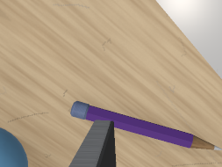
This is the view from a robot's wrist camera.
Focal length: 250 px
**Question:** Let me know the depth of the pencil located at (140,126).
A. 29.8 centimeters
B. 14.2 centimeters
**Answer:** B. 14.2 centimeters

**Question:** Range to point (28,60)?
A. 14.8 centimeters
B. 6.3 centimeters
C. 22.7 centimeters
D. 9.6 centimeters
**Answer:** A. 14.8 centimeters

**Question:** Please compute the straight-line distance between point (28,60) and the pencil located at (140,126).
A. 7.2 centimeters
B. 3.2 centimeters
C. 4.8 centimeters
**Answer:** A. 7.2 centimeters

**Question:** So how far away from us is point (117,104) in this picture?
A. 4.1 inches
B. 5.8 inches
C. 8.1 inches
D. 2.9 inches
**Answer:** B. 5.8 inches

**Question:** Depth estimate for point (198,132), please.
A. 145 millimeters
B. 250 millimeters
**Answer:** A. 145 millimeters

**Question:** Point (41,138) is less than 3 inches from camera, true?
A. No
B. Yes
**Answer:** A. No

